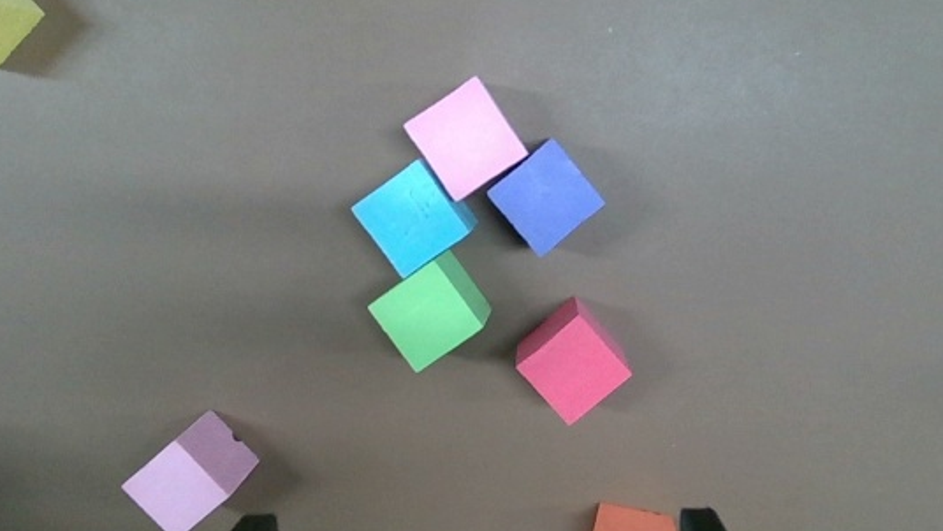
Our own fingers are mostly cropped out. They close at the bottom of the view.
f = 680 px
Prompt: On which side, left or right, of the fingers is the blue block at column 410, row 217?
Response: left

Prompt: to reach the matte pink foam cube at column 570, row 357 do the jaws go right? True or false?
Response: true

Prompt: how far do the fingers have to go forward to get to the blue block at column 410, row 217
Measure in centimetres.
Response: 31.6 centimetres

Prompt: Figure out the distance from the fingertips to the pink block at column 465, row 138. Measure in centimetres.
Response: 33.0 centimetres

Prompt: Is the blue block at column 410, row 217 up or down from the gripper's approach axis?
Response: up

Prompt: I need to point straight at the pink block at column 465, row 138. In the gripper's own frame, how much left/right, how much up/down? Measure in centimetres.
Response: 2.7 centimetres to the left, 11.5 centimetres up

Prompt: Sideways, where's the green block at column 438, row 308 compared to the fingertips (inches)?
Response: 1.9 inches to the left

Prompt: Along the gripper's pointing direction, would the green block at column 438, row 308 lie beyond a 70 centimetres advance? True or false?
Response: false

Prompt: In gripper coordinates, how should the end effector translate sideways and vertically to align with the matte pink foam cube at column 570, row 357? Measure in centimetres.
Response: 4.5 centimetres to the right, 3.8 centimetres down

